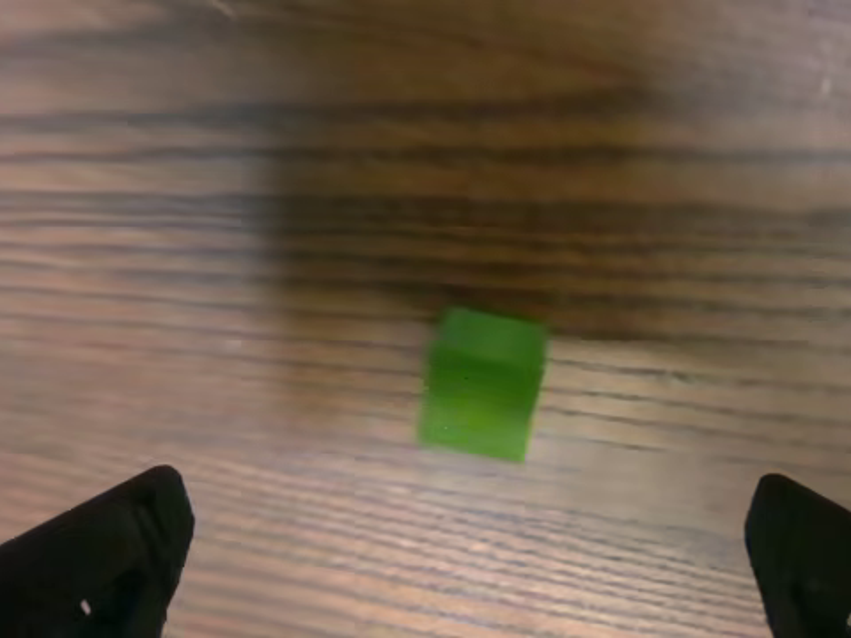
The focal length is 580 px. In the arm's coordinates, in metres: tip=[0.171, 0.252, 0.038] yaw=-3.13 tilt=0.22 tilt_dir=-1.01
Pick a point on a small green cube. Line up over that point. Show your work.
Small green cube: pixel (484, 385)
Where the gripper would land: (485, 418)
Offset right in the image ~ 0.000 m
Offset up in the image ~ 0.008 m
Image right, in the arm's axes = (cos(yaw), sin(yaw)) = (cos(-3.13), sin(-3.13)) = (-1.000, -0.012)
Image up, in the arm's axes = (-sin(yaw), cos(yaw)) = (0.012, -1.000)
Move = offset right * image right + offset up * image up = 0.000 * (-1.000, -0.012) + 0.008 * (0.012, -1.000) = (0.000, -0.008) m
New position = tip + move = (0.171, 0.252) + (0.000, -0.008) = (0.171, 0.244) m
Length of the move = sqrt(0.000**2 + (-0.008)**2) = 0.008 m
Lined up to begin with (within 0.02 m)? 0.008 < 0.02, so yes
